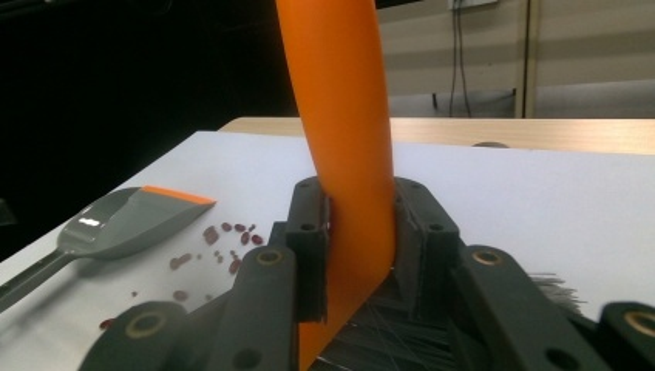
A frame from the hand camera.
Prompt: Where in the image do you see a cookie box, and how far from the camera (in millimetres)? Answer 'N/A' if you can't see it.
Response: N/A

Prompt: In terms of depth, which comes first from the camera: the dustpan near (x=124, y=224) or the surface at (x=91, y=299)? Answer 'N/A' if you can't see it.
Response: The closer one is the surface at (x=91, y=299).

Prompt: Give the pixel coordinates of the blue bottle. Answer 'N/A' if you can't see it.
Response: N/A

